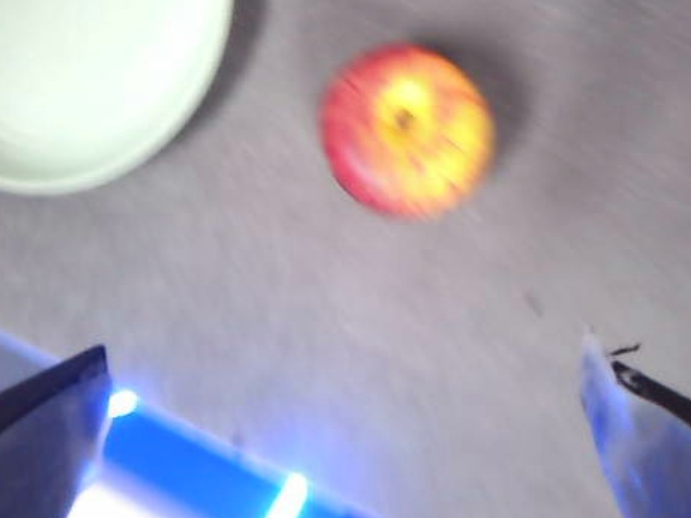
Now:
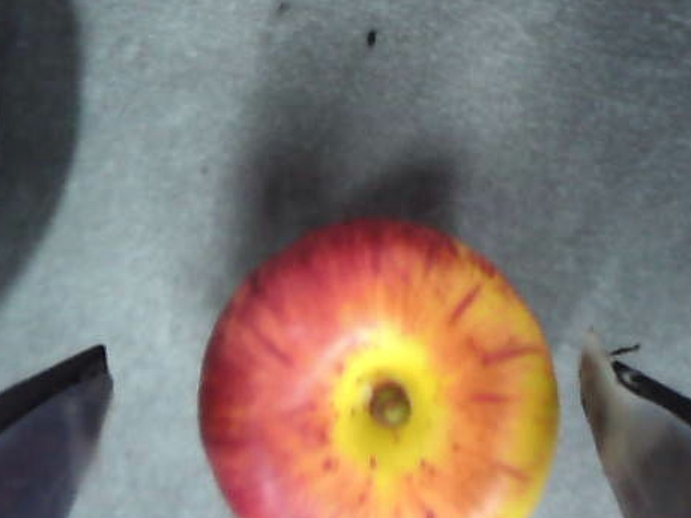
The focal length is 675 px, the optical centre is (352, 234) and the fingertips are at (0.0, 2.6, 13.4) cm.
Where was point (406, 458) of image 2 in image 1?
[411, 142]
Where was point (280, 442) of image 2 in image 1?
[355, 129]
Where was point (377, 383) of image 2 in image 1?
[400, 111]
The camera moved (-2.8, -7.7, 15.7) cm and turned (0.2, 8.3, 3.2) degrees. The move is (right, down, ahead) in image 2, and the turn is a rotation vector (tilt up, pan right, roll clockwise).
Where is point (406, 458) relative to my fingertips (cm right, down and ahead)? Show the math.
Match in image 1: (411, 142)
Lens distortion: small
With the camera's turn undone = (411, 142) rotated by (-0.2, -8.3, -3.2) degrees = (308, 144)
Shift in y = 144 - 458 = -314 px
Pixels from centre = 144 - 234 = -90 px
Depth = (focal length * move down - pixels from centre * move ahead) / shift = (675 * (-7.7) - (-90) * 15.7) / (-314) = (-5197.5 - (-1413)) / (-314) = -3784.5 / (-314) = 12.1 cm
Right of the camera = (x - centre x) * depth / focal length = (406 - 352) * 12.1 / 675 = 1.0 cm
Down from the camera = (y - centre y) * depth / focal length = (458 - 234) * 12.1 / 675 = 4.0 cm
Offset = (right, down, depth) - fingertips = (1.0, 4.0, 12.1) - (0.0, 2.6, 13.4) = (1.0, 1.4, -1.3) cm
Between the fingers? yes
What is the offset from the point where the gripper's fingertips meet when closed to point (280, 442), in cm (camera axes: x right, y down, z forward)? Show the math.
Match in image 1: (355, 129)
Lens distortion: small
With the camera's turn undone = (355, 129) rotated by (-0.2, -8.3, -3.2) degrees = (251, 133)
Shift in y = 133 - 442 = -309 px
Pixels from centre = 133 - 234 = -101 px
Depth = (focal length * move down - pixels from centre * move ahead) / shift = (675 * (-7.7) - (-101) * 15.7) / (-309) = (-5197.5 - (-1585.7)) / (-309) = -3611.8 / (-309) = 11.7 cm
Right of the camera = (x - centre x) * depth / focal length = (280 - 352) * 11.7 / 675 = -1.2 cm
Down from the camera = (y - centre y) * depth / focal length = (442 - 234) * 11.7 / 675 = 3.6 cm
Offset = (right, down, depth) - fingertips = (-1.2, 3.6, 11.7) - (0.0, 2.6, 13.4) = (-1.2, 1.0, -1.7) cm
Between the fingers? yes
